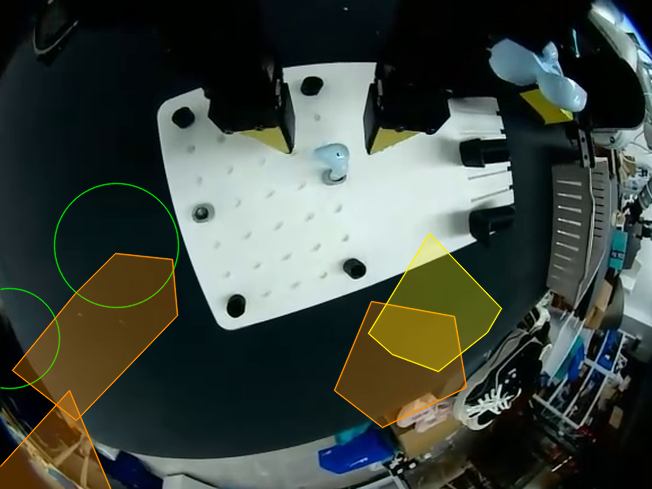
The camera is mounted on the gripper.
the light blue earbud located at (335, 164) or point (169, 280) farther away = point (169, 280)
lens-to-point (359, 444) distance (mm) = 819
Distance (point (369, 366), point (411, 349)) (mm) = 45
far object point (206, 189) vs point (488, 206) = point (488, 206)
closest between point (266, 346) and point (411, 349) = point (266, 346)
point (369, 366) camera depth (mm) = 197
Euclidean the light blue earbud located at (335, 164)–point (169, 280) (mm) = 131
